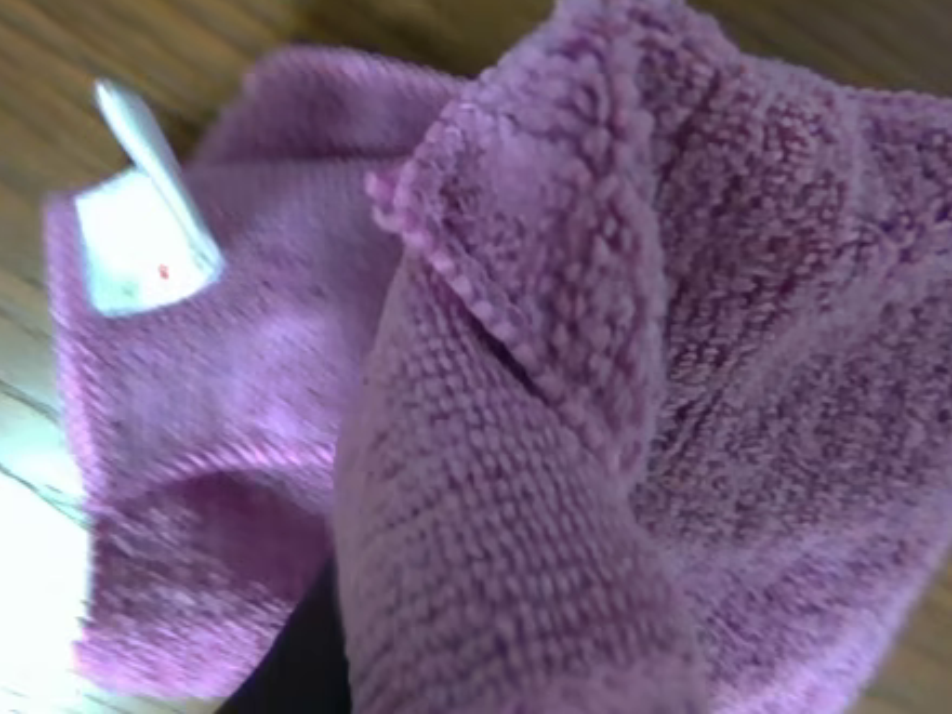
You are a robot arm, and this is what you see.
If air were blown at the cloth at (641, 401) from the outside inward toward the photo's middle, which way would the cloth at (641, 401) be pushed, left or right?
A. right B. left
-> B.
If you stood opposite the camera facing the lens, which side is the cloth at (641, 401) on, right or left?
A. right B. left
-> B.
